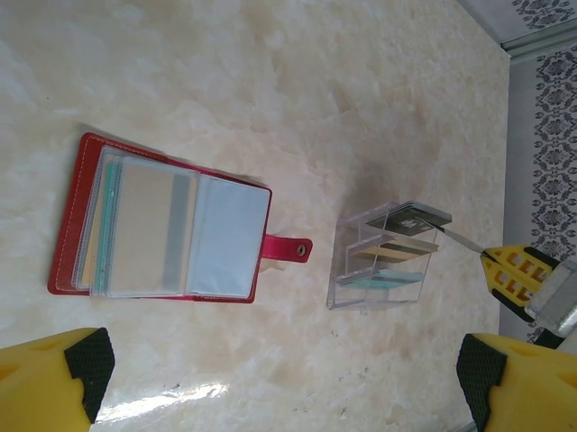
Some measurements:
1. In which direction and by how much should the end effector translate sideways to align with the red cover at x=275, y=247, in millimeters? Use a full sentence.
The left/right displacement of the red cover at x=275, y=247 relative to the tool tip is 9mm to the left.
2. Approach-axis distance from fingertips to the red cover at x=275, y=247, please. Answer in millimeters. Use a full sentence.
The along-axis distance from the fingertips to the red cover at x=275, y=247 works out to 211mm.
